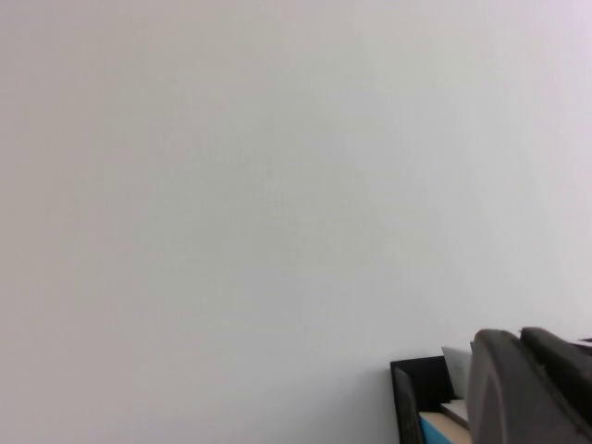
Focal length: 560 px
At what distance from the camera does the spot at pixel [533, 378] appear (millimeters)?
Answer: Approx. 91 mm
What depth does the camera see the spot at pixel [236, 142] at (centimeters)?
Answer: Approx. 53 cm
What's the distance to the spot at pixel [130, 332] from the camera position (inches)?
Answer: Approx. 20 in
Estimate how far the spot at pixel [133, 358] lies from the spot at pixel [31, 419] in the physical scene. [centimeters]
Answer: Approx. 10 cm
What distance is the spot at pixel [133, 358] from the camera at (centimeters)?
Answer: Approx. 50 cm
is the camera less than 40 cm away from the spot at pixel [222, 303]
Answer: No
